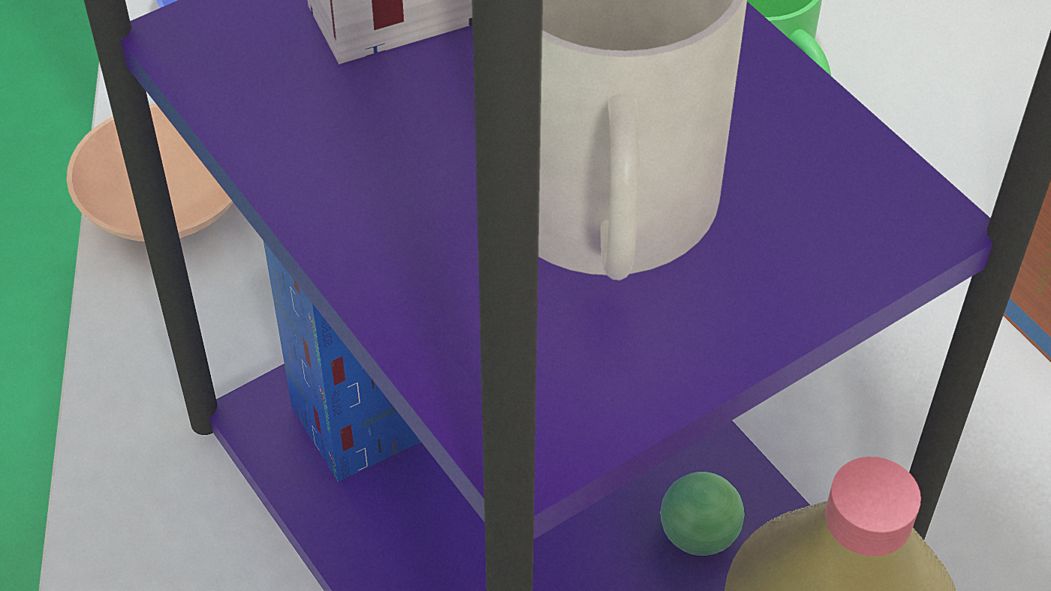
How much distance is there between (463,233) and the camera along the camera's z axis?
692 mm

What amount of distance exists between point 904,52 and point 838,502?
640 mm

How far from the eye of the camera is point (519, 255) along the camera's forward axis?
48.2cm

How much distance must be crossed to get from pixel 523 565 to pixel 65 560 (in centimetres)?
40.8

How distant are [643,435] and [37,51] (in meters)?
1.714

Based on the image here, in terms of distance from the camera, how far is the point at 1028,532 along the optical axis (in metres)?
0.955

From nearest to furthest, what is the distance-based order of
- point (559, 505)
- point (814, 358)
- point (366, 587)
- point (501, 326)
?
point (501, 326) < point (559, 505) < point (814, 358) < point (366, 587)

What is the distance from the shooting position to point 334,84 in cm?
74.2

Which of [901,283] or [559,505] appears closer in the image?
[559,505]

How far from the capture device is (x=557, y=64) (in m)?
0.600

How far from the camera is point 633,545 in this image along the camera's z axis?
93.1 cm

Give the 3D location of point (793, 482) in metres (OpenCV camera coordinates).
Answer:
(0.146, 0.102, 0.974)

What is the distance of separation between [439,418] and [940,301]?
49.8cm

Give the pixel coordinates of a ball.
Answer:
[702, 514]

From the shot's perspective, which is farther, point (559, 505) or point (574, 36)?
point (574, 36)

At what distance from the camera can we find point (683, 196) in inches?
25.88

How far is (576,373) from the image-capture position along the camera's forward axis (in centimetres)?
65.1

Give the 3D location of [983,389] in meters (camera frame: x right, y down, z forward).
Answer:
(0.259, 0.053, 1.013)
